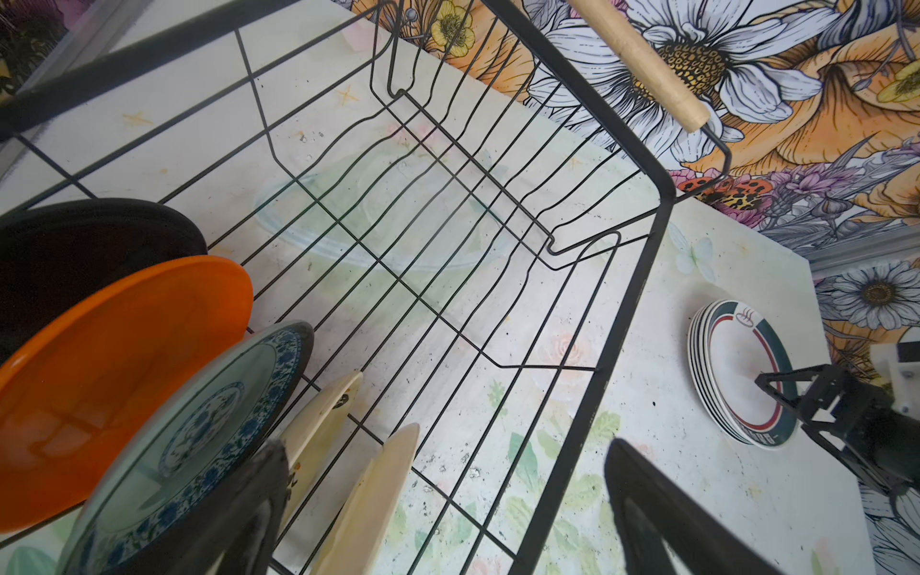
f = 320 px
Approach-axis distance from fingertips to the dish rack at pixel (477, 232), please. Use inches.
11.8 inches
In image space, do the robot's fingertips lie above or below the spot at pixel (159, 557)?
Above
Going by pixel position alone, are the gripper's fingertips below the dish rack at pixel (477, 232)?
Yes
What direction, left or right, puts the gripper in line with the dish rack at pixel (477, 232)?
Right
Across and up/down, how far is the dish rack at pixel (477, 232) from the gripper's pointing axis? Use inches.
Right by 1.5 inches; down by 1.5 inches
